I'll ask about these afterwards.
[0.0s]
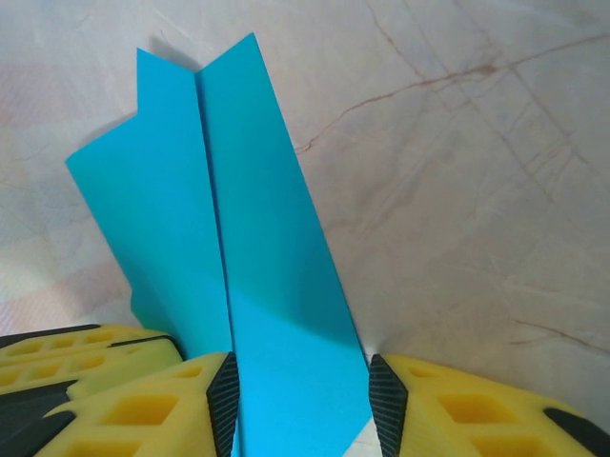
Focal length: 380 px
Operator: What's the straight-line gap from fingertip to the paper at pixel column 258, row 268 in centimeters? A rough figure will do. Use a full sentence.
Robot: The Euclidean distance from the gripper fingertips to the paper at pixel column 258, row 268 is 3 centimeters.
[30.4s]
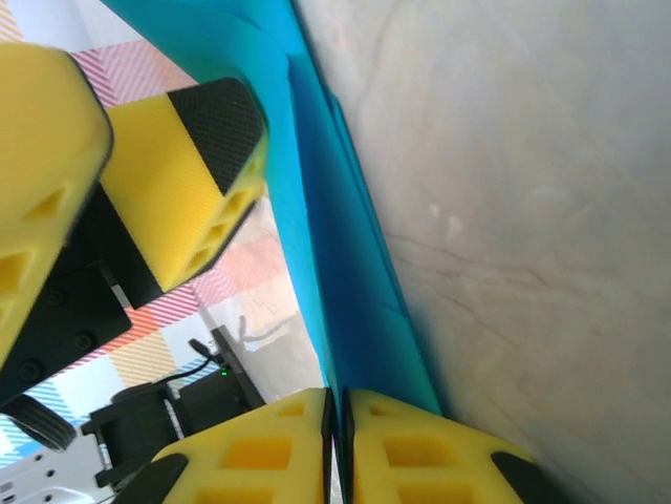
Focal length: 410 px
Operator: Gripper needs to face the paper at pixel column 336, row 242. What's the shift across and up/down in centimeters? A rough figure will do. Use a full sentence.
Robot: The sideways and vertical offset from the gripper's axis to the paper at pixel column 336, row 242 is 0 centimeters left and 4 centimeters up.
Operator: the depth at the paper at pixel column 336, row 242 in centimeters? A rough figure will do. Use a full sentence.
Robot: The camera is separated from the paper at pixel column 336, row 242 by 8 centimeters.
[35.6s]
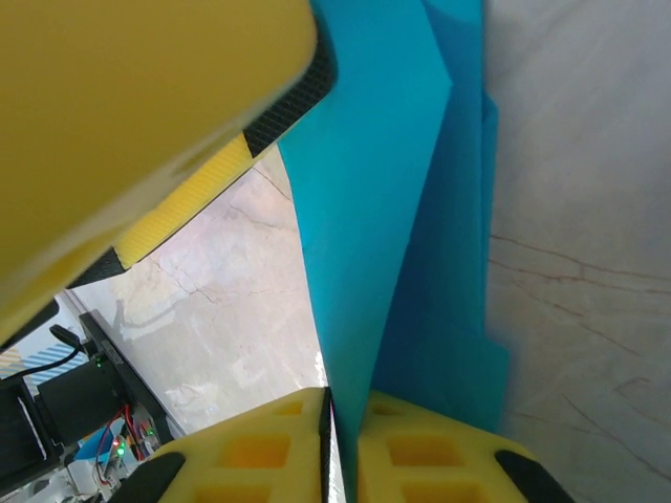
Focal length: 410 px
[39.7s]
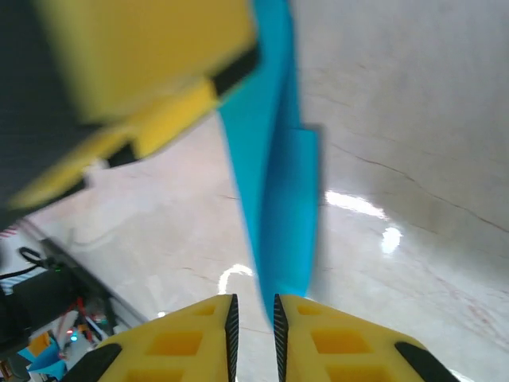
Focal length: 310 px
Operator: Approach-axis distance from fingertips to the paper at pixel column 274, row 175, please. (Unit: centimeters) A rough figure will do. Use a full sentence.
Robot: The forward offset of the paper at pixel column 274, row 175 from the gripper's fingertips along the tool axis is 5 centimeters.
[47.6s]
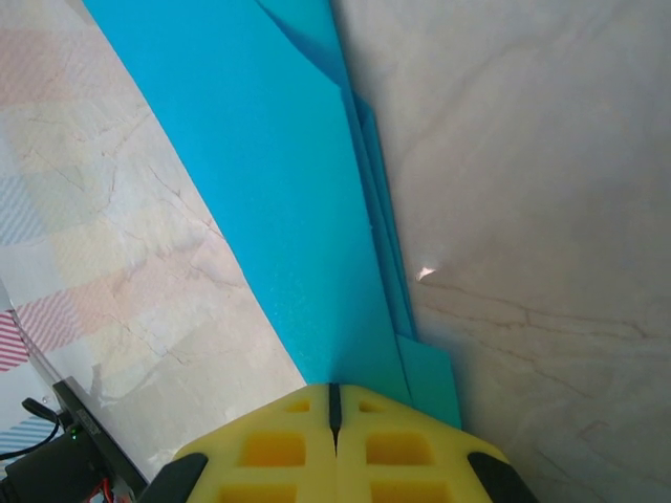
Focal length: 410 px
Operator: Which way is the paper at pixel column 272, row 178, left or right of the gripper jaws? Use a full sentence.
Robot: Measured against the claw, the paper at pixel column 272, row 178 lies left.
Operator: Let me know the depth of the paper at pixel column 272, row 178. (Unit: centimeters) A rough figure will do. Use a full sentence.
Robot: Seen from the camera, the paper at pixel column 272, row 178 lies at a depth of 8 centimeters.
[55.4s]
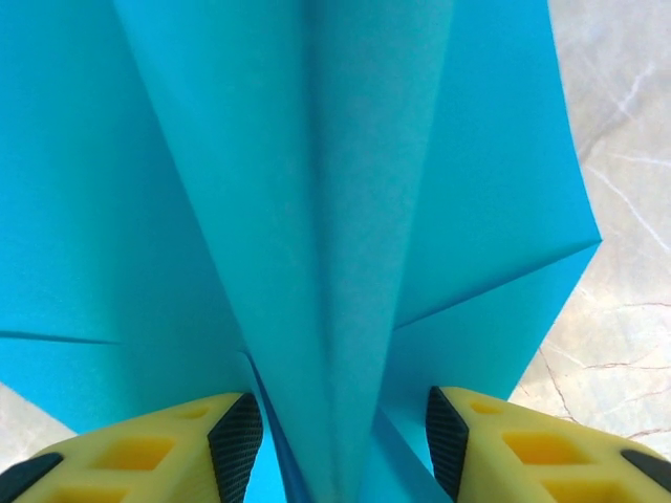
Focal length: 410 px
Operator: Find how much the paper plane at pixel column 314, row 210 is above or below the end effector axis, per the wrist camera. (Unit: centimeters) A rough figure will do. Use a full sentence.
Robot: In the gripper's frame, the paper plane at pixel column 314, row 210 sits relative to its pointing line, up or down, at 5 centimeters up.
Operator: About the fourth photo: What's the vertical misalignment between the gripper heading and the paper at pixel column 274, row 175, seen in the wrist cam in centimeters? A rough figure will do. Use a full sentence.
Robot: From the hand camera's perspective, the paper at pixel column 274, row 175 is offset from the gripper centerline by 2 centimeters up.
